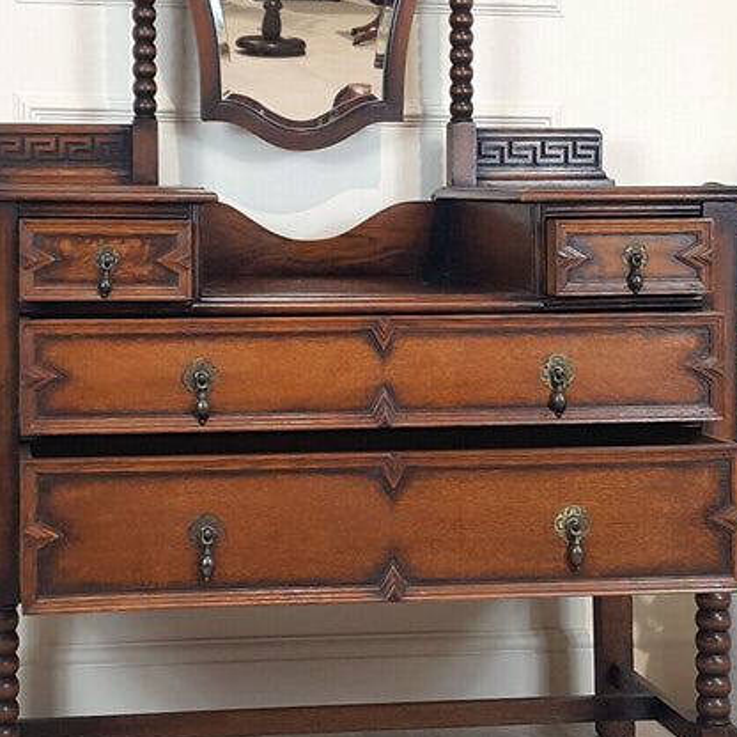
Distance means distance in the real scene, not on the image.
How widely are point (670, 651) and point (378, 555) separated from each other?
37.6 inches

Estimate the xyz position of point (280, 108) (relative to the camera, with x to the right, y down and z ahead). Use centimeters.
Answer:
(-14, -41, 267)

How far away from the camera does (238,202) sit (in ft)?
8.99

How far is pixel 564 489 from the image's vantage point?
2.24m

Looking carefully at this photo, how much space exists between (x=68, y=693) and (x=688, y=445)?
1130 mm

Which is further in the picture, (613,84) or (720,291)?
(613,84)

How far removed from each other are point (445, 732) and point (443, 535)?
0.68 meters

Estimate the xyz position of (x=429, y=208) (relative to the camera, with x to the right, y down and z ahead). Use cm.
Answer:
(10, -26, 268)

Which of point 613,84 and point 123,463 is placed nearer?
point 123,463

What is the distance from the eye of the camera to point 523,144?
269 cm

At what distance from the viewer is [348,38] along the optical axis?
105 inches

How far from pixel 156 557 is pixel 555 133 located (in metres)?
0.99

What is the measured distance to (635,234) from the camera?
2264 millimetres

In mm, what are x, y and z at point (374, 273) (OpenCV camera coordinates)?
(10, -150, 2666)

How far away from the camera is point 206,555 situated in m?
2.16

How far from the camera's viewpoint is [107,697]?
2.78 metres

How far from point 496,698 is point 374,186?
842 millimetres

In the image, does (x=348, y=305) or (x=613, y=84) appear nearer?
(x=348, y=305)

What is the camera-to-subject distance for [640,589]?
2257 millimetres

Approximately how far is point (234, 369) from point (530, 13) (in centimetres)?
99

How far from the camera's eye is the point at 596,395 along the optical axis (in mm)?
2254
